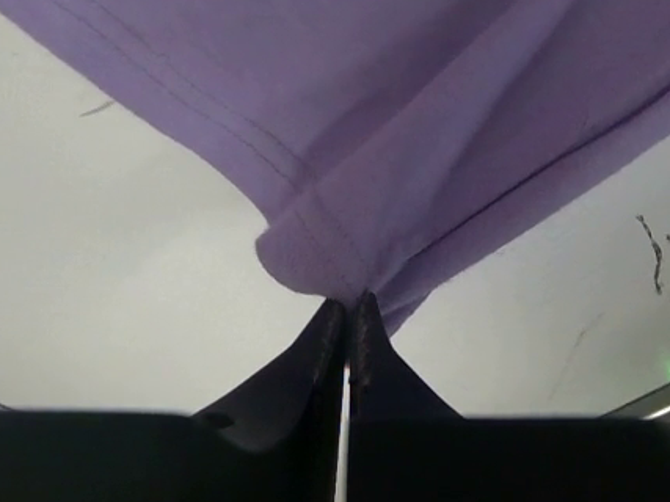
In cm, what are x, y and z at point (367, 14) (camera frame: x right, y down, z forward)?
(0.9, -6.4, 16.6)

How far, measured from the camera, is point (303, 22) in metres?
0.173

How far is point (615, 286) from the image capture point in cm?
22.6

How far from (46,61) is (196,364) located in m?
0.140

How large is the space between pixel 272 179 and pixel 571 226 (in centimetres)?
10.4

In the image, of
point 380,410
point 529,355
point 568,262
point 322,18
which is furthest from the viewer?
point 529,355

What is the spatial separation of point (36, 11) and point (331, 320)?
127 mm

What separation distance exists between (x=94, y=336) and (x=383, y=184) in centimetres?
16.4

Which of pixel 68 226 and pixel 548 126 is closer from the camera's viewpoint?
pixel 548 126

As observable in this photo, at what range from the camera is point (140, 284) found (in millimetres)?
244

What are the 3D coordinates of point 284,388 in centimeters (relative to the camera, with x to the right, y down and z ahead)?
(-0.7, 2.0, 9.0)

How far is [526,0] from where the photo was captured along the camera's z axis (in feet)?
0.478

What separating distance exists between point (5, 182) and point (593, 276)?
0.212 meters

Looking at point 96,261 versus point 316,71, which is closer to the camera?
point 316,71

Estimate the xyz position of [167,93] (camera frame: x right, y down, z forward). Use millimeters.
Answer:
(-51, -48, 189)

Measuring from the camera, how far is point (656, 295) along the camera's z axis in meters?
0.228

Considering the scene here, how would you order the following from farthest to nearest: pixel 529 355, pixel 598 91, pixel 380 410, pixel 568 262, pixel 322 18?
pixel 529 355
pixel 568 262
pixel 322 18
pixel 598 91
pixel 380 410

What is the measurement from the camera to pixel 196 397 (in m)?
0.290

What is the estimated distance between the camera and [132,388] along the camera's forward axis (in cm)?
28.8

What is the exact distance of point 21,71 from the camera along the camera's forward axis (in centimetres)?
18.9

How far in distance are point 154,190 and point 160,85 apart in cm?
4.1

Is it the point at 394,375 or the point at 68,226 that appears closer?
the point at 394,375

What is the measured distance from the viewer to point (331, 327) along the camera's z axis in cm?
11.9
